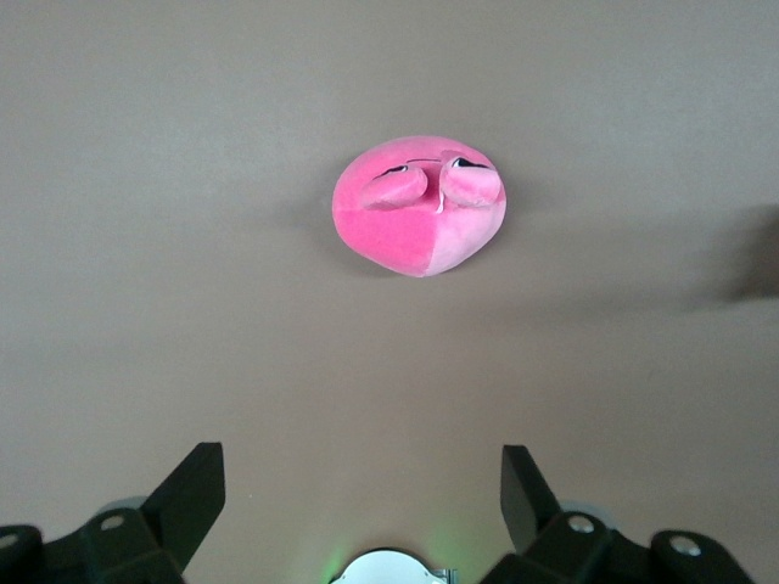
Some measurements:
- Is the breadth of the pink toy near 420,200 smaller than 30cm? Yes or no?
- Yes.
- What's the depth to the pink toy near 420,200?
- 17.8in.
